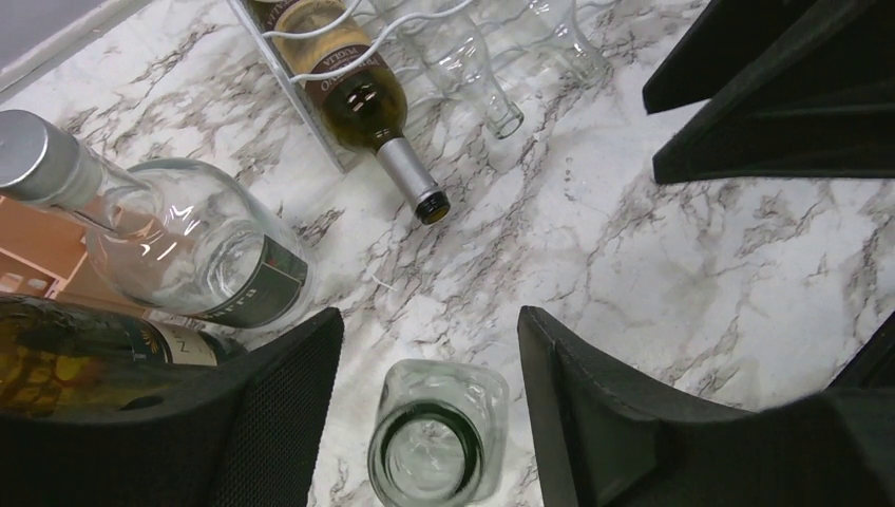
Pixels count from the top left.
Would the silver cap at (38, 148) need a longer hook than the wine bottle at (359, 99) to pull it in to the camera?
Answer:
no
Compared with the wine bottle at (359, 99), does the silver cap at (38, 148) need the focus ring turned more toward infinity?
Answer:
no
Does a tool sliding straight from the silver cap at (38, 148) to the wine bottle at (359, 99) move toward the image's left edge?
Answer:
no
